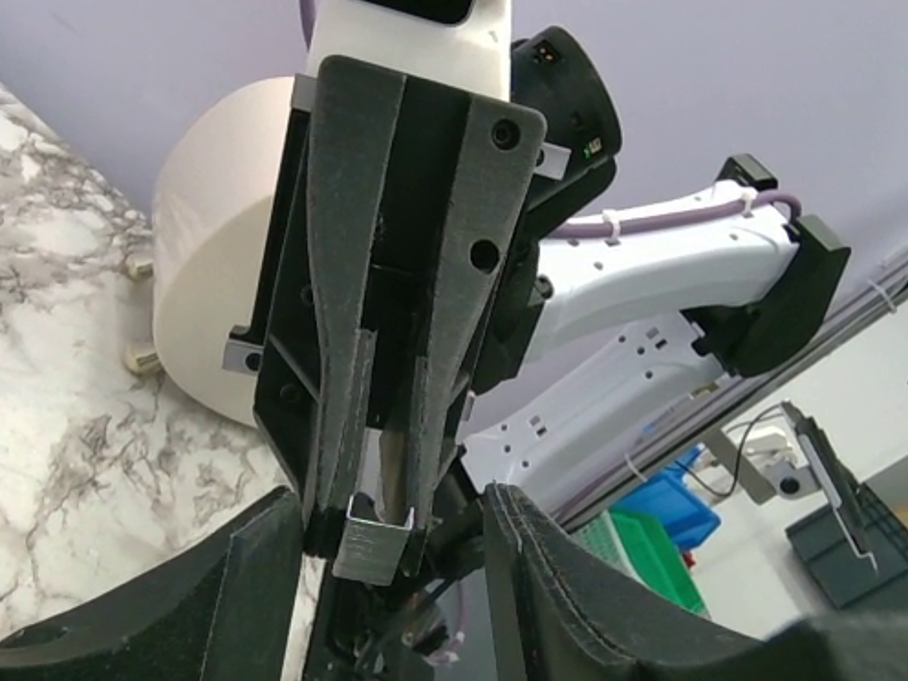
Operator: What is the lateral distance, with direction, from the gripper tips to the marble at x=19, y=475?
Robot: Roughly 9.1 inches left.
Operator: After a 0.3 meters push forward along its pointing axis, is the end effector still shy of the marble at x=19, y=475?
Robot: No.
